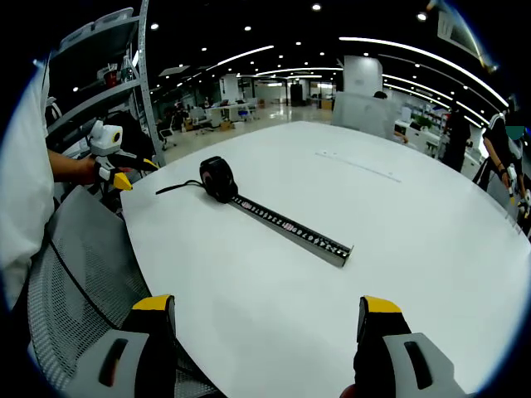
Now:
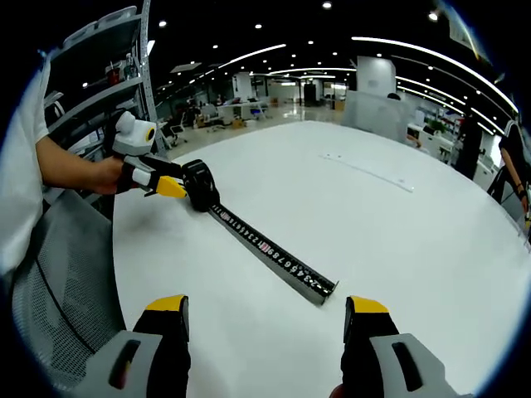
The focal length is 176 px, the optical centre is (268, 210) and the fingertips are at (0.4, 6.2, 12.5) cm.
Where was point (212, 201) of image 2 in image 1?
[232, 193]
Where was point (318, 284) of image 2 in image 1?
[337, 250]
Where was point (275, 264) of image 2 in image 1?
[301, 239]
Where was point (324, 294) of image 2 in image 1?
[344, 257]
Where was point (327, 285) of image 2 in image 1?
[344, 249]
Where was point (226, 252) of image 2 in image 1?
[255, 234]
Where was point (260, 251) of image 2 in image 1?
[286, 230]
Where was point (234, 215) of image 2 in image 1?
[255, 204]
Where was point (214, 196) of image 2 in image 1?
[233, 188]
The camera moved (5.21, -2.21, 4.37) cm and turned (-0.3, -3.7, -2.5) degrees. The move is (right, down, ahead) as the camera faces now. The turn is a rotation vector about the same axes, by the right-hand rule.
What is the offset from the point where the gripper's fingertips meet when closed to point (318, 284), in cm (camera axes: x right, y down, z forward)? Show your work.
Same point in image 1: (337, 250)
Lens distortion: small
Without the rotation = (337, 250) rotated by (0.3, 3.7, 2.5) degrees = (349, 253)
Parallax in x = 349 − 318 = 31 px
Pixels from centre = 349 − 268 = 81 px
Depth = (focal length × move right − pixels from centre × move ahead) ÷ parallax = (176 × 5.21 − 81 × 4.37) ÷ 31 = (916.96 − 353.97) ÷ 31 = 562.99 ÷ 31 = 18.2 cm
Right of the camera ≈ 5.7 cm
Down from the camera ≈ 8.5 cm
Offset = (right, down, depth) − fingertips = (5.7, 8.5, 18.2) − (0.4, 6.2, 12.5) = (5.3, 2.3, 5.7) cm
Between the fingers? no
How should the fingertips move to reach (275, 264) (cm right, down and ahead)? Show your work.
Same point in image 1: (301, 239)
Lens distortion: small
Without the rotation = (301, 239) rotated by (0.3, 3.7, 2.5) degrees = (312, 240)
Parallax in x = 312 − 275 = 37 px
Pixels from centre = 312 − 268 = 44 px
Depth = (focal length × move right − pixels from centre × move ahead) ÷ parallax = (176 × 5.21 − 44 × 4.37) ÷ 37 = (916.96 − 192.28) ÷ 37 = 724.68 ÷ 37 = 19.6 cm
Right of the camera ≈ 0.9 cm
Down from the camera ≈ 6.2 cm
Offset = (right, down, depth) − fingertips = (0.9, 6.2, 19.6) − (0.4, 6.2, 12.5) = (0.5, 0.0, 7.1) cm
Between the fingers? no
